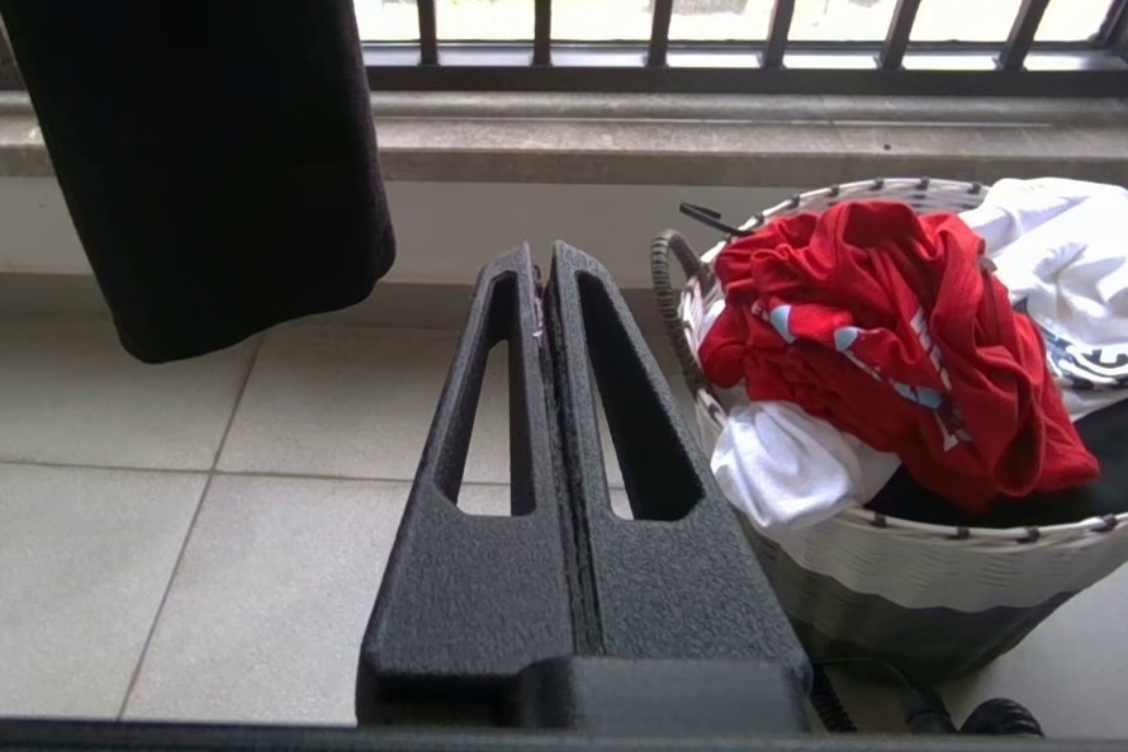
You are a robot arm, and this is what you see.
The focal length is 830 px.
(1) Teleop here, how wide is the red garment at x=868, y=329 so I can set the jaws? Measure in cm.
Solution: The width of the red garment at x=868, y=329 is 14.1 centimetres.
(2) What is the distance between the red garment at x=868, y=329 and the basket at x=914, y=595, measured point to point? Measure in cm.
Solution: The estimated distance from the basket at x=914, y=595 to the red garment at x=868, y=329 is 19.6 centimetres.
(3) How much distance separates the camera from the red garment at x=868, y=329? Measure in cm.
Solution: Measured from the camera, the red garment at x=868, y=329 is 47.6 centimetres away.
